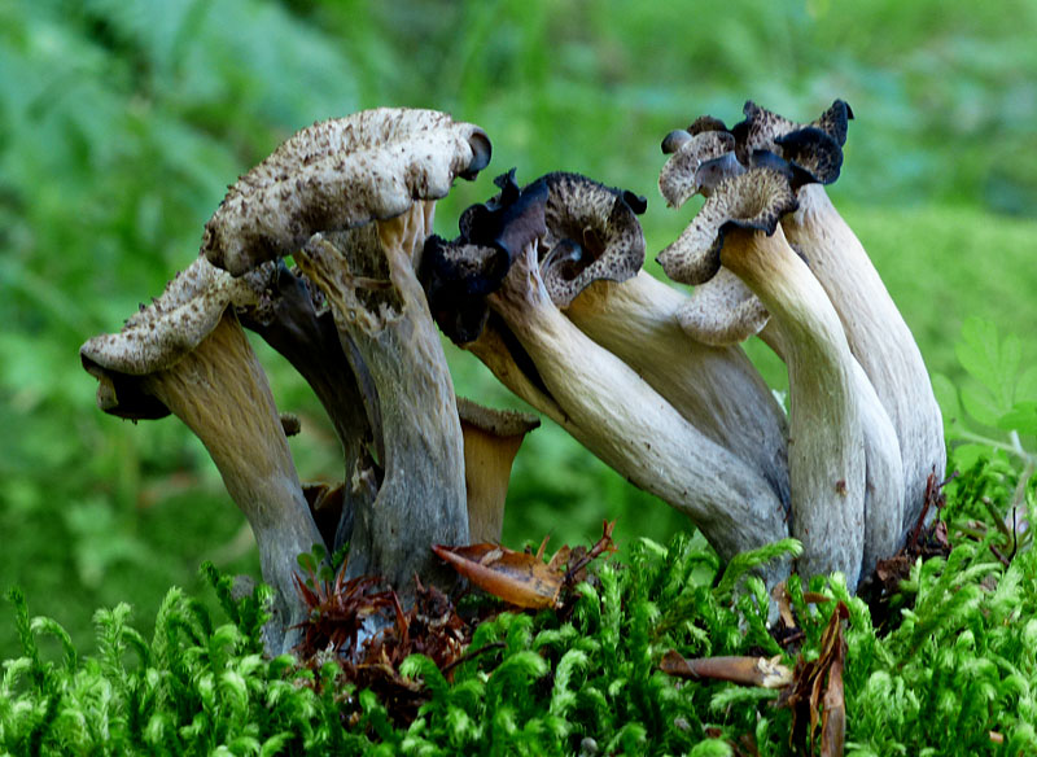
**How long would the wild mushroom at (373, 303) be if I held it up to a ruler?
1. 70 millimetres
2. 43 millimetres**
1

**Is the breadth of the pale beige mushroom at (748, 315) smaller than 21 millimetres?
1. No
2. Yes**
1

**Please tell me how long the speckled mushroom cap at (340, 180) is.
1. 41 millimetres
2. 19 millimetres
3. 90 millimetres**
1

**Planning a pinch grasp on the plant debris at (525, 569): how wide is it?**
9 millimetres

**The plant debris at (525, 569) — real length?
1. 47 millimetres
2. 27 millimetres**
2

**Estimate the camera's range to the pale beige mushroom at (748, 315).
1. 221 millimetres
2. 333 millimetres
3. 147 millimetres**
1

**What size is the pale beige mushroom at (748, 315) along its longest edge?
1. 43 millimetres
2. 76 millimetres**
2

